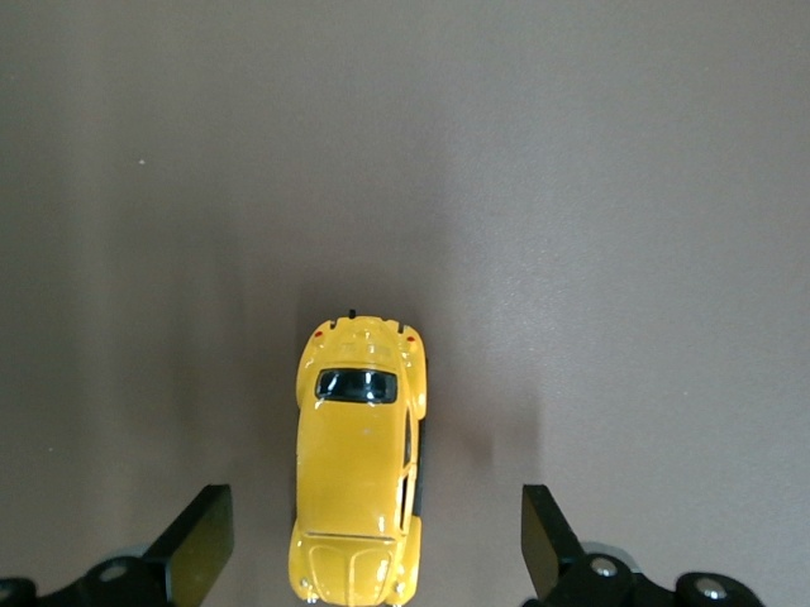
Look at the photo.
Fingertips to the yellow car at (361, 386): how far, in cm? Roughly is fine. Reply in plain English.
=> 4 centimetres from the fingertips.
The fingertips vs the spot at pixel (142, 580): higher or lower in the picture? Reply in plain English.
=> In the picture, the fingertips appear higher than the spot at pixel (142, 580).
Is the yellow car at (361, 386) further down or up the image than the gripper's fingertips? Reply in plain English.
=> In the image, the yellow car at (361, 386) appears further up.
